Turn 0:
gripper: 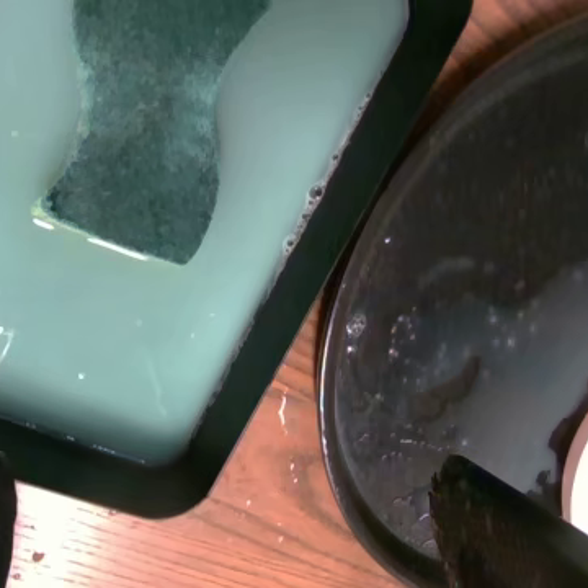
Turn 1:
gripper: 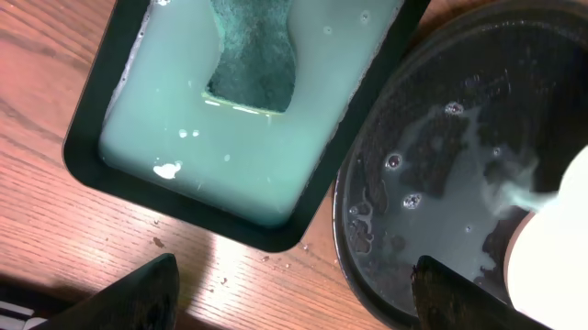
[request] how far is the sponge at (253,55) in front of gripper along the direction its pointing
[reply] Estimated 17.2 centimetres.
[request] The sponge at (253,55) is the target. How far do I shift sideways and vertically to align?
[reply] 3.2 centimetres left and 4.8 centimetres up should do it.
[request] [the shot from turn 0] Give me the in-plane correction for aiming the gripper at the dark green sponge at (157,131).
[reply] Correction is 2.8 centimetres left and 3.5 centimetres up.
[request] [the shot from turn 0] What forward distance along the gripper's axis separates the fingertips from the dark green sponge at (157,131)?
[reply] Around 16.3 centimetres forward.
